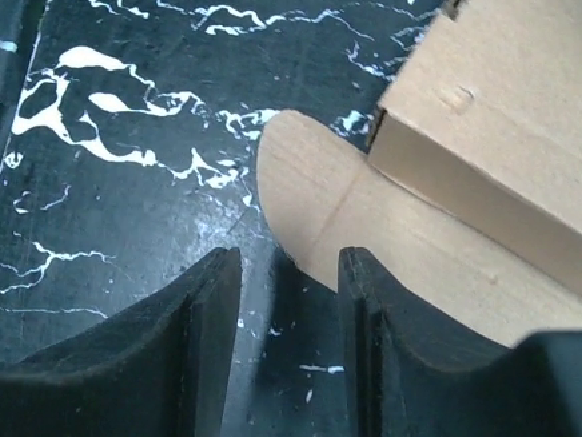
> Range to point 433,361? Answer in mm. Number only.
68
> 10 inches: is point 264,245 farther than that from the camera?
no
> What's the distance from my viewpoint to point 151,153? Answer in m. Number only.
0.199
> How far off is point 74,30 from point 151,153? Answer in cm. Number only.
5.9
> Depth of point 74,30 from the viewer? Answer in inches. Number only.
8.0
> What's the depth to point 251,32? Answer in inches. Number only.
7.8
